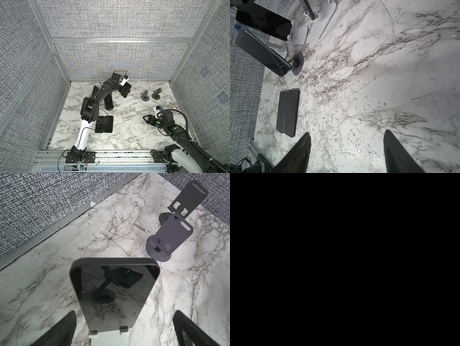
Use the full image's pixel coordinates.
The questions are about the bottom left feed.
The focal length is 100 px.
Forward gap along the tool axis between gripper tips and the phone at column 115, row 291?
0.008 m
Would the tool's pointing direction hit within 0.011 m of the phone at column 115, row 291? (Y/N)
N
